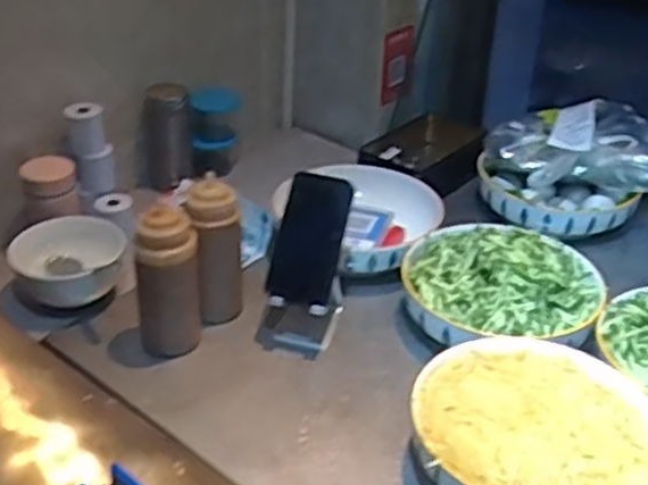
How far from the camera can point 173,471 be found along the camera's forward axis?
75.7 cm

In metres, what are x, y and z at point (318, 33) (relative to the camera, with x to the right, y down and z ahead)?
(-0.009, -0.352, 1.348)

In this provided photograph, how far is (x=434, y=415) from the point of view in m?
0.722

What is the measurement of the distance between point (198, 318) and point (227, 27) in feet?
1.958

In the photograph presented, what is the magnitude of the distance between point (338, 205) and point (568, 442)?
1.155 feet

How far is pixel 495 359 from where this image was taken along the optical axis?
0.786 m

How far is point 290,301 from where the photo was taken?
0.898 metres

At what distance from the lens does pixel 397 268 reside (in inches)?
39.51

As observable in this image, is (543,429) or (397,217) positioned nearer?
(543,429)

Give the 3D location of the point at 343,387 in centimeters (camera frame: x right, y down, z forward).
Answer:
(2.2, 15.8, 87.4)

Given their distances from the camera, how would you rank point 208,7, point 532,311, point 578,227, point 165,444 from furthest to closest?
point 208,7 > point 578,227 > point 532,311 > point 165,444

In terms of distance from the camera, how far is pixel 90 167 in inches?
43.26

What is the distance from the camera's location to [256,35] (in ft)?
4.395

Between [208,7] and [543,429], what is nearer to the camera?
[543,429]

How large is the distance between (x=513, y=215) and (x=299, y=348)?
388 mm

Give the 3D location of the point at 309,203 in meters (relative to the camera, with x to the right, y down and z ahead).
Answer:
(-0.016, -0.044, 0.909)

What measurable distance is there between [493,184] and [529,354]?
426 millimetres

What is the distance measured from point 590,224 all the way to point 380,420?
47.1 centimetres

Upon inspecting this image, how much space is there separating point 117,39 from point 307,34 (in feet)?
1.173

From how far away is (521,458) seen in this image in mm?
685

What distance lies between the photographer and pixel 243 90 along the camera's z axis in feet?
4.551

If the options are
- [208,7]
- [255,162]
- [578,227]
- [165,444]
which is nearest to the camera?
[165,444]
